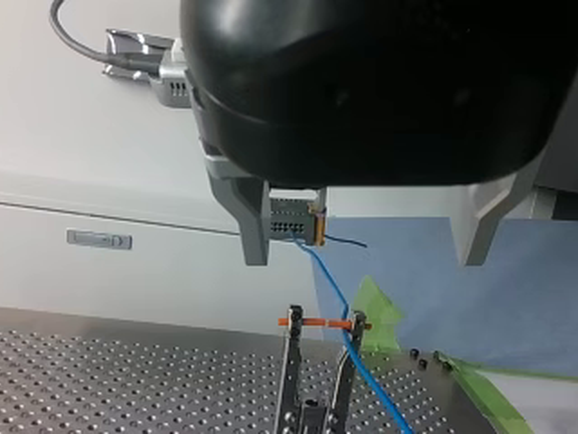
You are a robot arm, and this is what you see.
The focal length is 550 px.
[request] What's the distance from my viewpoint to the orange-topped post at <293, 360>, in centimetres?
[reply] 23.5 cm
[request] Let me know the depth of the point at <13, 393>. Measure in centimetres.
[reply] 45.3 cm
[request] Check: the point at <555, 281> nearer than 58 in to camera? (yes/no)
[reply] yes
